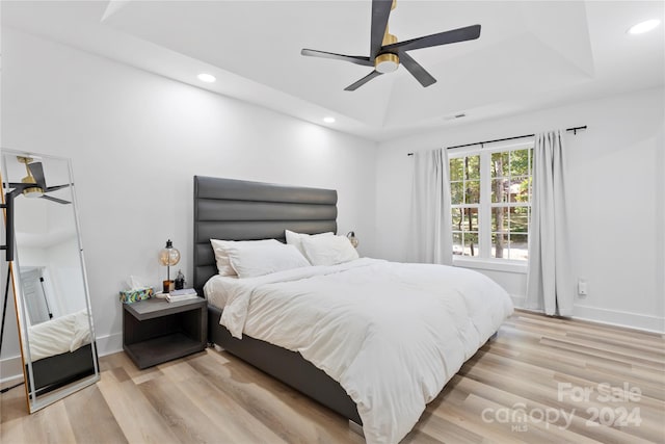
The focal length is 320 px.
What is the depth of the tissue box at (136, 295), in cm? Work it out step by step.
Edges: (119, 298), (153, 292)
Real size ~ 29.1 cm
Size in pixels = sqrt((153 - 119)**2 + (298 - 292)**2) = 35 px
Distance = focal length * real size / size in pixels = 320 * 29.1 / 35 = 266.1 cm
